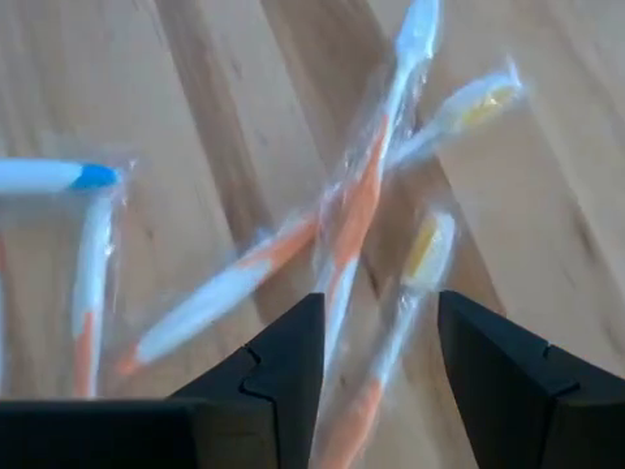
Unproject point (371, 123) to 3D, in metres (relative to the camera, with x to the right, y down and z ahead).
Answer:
(0.024, -0.045, 0.168)

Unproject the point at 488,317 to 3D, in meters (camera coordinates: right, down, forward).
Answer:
(0.036, 0.017, 0.084)

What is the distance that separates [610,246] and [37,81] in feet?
0.797

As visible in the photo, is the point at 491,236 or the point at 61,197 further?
the point at 61,197

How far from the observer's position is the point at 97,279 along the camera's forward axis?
0.168 meters

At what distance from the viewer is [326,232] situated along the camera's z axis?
161 millimetres

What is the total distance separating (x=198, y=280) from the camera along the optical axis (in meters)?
0.164

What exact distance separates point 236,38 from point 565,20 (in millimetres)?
139

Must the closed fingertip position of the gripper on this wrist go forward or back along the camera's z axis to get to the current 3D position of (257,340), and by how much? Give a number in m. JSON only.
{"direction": "back", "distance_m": 0.031}

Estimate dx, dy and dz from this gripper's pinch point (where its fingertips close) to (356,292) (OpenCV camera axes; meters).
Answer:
(-0.003, 0.003, 0.049)

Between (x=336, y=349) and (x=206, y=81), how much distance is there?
0.398 ft

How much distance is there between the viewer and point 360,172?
164 mm

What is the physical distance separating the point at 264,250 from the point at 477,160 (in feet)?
0.293

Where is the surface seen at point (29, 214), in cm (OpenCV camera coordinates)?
(-11.3, -0.8, 17.7)

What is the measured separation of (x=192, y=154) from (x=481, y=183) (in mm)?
115

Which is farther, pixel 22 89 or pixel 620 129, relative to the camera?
pixel 22 89

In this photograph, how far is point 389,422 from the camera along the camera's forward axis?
0.483 feet

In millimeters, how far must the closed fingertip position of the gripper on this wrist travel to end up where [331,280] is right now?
51

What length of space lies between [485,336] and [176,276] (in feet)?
0.405

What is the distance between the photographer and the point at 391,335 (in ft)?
0.499

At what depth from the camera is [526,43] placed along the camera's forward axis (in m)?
0.167

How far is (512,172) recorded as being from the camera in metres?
0.158

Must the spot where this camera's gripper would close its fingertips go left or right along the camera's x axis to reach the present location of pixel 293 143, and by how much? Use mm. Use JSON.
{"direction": "left", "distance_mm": 27}

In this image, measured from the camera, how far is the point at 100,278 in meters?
0.168

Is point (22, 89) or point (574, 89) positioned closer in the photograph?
point (574, 89)
